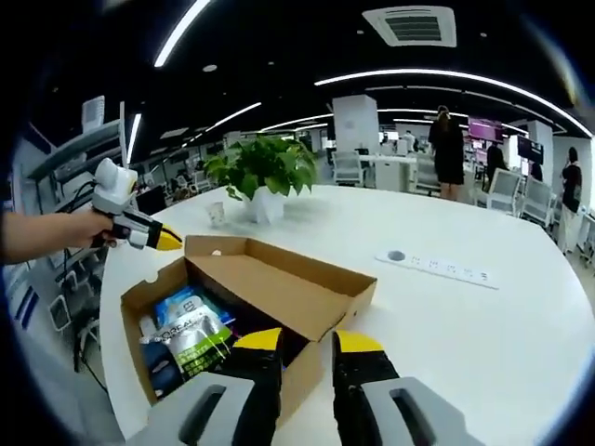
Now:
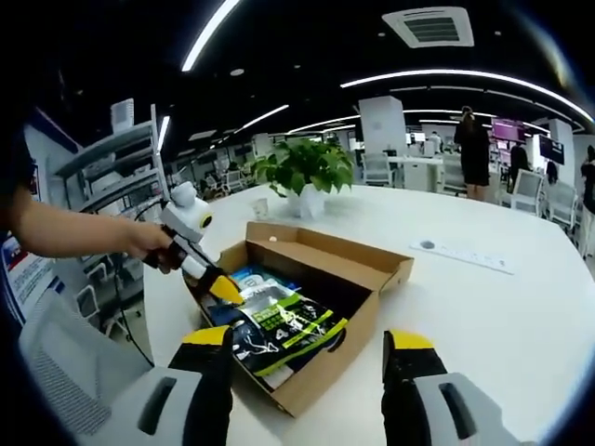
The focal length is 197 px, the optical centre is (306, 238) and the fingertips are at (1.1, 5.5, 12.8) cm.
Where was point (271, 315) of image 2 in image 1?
[196, 357]
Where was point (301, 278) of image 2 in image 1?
[238, 305]
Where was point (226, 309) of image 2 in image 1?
[153, 345]
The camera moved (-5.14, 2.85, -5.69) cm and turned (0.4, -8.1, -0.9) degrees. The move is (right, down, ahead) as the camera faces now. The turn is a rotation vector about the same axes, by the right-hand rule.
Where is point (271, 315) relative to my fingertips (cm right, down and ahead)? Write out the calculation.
Match in image 1: (196, 357)
Lens distortion: too large to triangulate
Estimated depth ≈ 22.5 cm
Right of the camera ≈ -4.2 cm
Down from the camera ≈ 9.4 cm
Offset = (right, down, depth) - fingertips = (-4.2, 9.4, 22.5) - (1.1, 5.5, 12.8) = (-5.3, 3.9, 9.7) cm
Between the fingers? no
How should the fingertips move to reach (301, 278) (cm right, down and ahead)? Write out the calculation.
Match in image 1: (238, 305)
Lens distortion: too large to triangulate
Estimated depth ≈ 29.5 cm
Right of the camera = (x - centre x) · depth / focal length = (301 - 306) · 29.5 / 197 = -0.7 cm
Down from the camera = (y - centre y) · depth / focal length = (278 - 238) · 29.5 / 197 = 6.0 cm
Offset = (right, down, depth) - fingertips = (-0.7, 6.0, 29.5) - (1.1, 5.5, 12.8) = (-1.8, 0.5, 16.7) cm
Between the fingers? no
